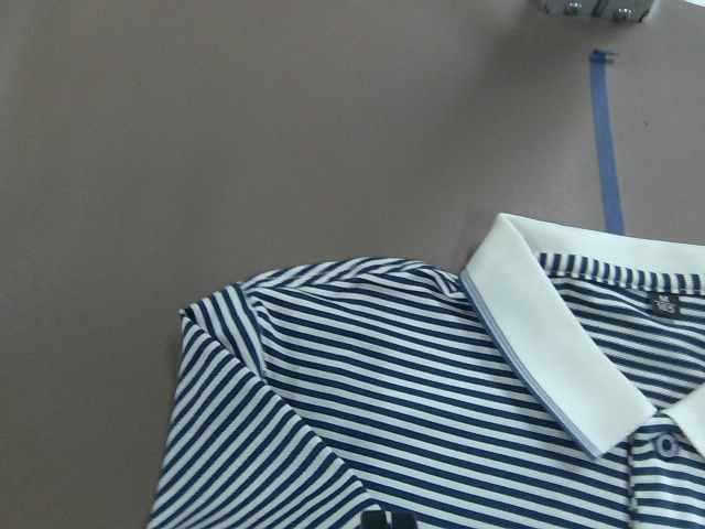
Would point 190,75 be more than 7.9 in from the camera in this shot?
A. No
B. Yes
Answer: B
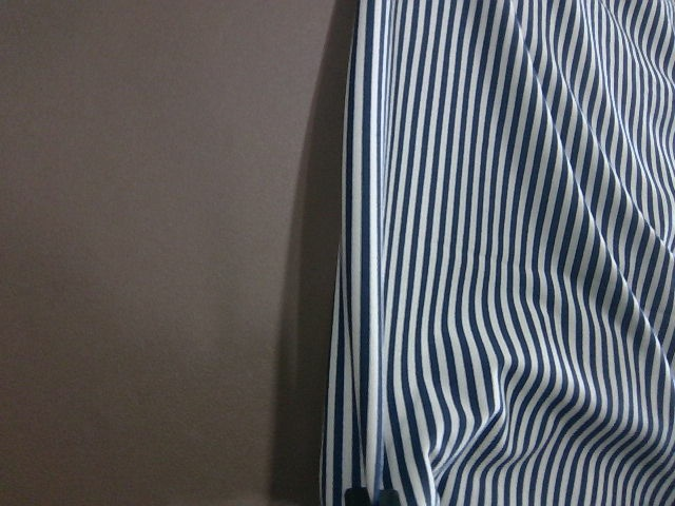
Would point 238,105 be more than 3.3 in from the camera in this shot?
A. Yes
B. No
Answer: A
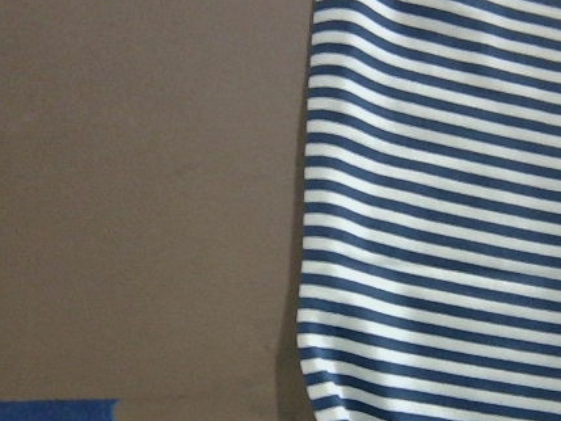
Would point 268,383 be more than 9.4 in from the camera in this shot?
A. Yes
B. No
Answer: B
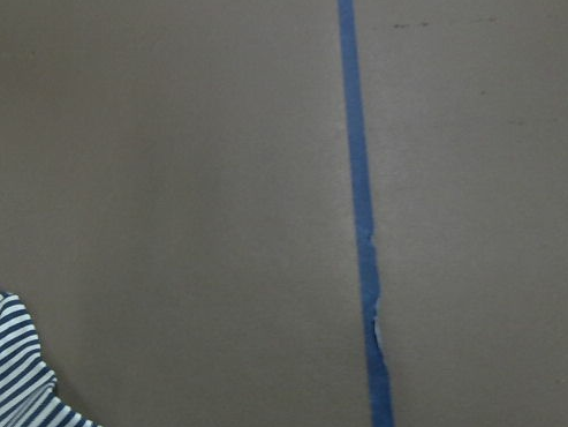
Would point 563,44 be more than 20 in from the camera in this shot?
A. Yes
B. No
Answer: B
